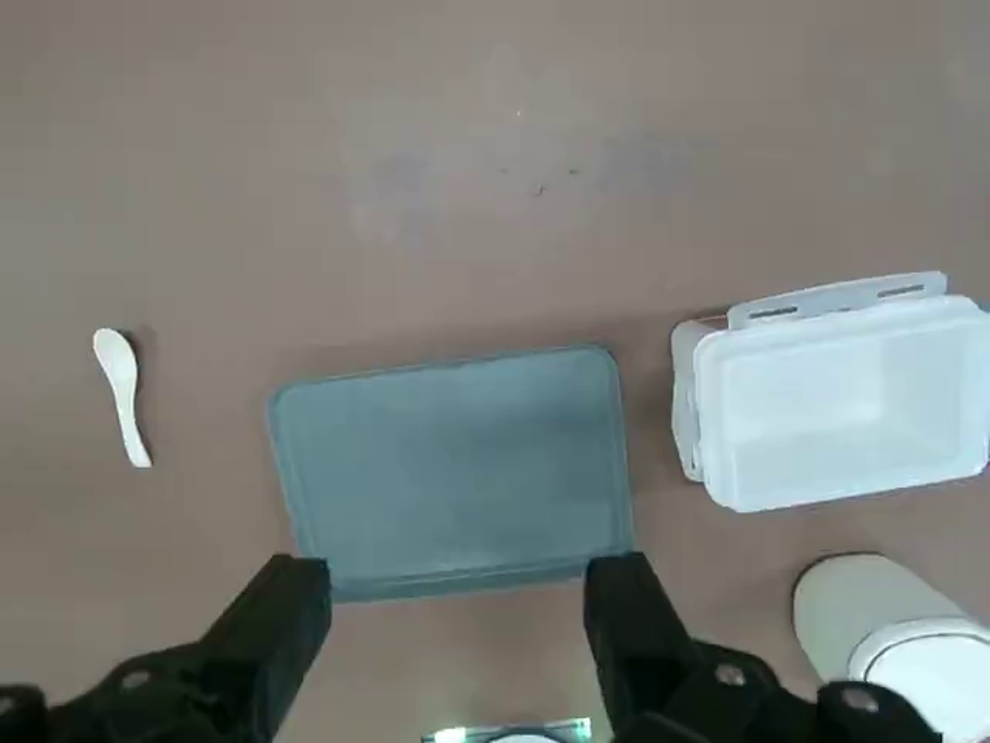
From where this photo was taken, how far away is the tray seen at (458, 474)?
61.3 cm
